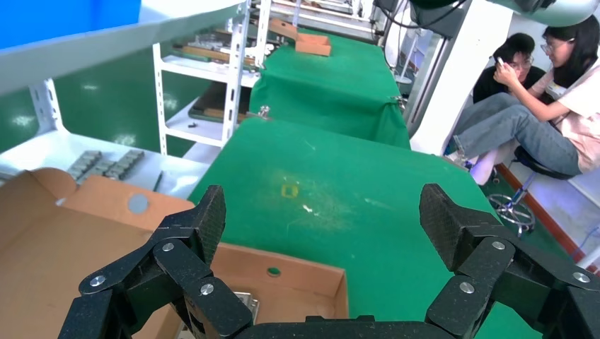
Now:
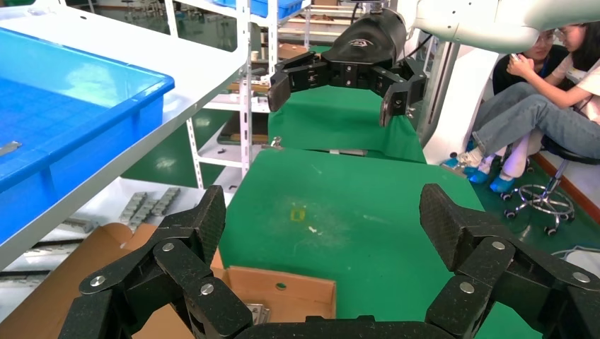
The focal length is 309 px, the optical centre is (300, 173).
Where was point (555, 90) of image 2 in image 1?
[537, 103]
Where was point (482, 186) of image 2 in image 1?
hidden
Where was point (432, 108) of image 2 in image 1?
[417, 108]
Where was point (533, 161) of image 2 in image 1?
[498, 172]
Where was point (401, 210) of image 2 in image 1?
[405, 198]
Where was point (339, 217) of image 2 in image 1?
[338, 198]
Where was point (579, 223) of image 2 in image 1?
[537, 235]
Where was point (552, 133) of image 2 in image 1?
[528, 145]
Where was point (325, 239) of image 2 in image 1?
[323, 220]
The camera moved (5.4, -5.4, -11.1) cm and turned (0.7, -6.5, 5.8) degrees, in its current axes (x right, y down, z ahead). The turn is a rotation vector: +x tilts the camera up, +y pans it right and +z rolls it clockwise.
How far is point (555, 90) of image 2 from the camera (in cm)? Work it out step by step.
In image 1: (537, 103)
Lens distortion: small
With the camera's turn undone = (537, 103) rotated by (-0.7, 6.5, -5.8) degrees = (588, 72)
Disparity in x = 588 - 555 = 33 px
Pixels from centre = 588 - 300 = 288 px
Depth = (focal length · move right - pixels from centre · move ahead) / disparity = (309 · 5.4 - 288 · (-11.1)) / 33 = (1668.6 - (-3196.8)) / 33 = 4865.4 / 33 = 147.4 cm
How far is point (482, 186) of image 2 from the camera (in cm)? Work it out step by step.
In image 1: hidden, so can't triangulate
Estimated depth ≈ 223.3 cm
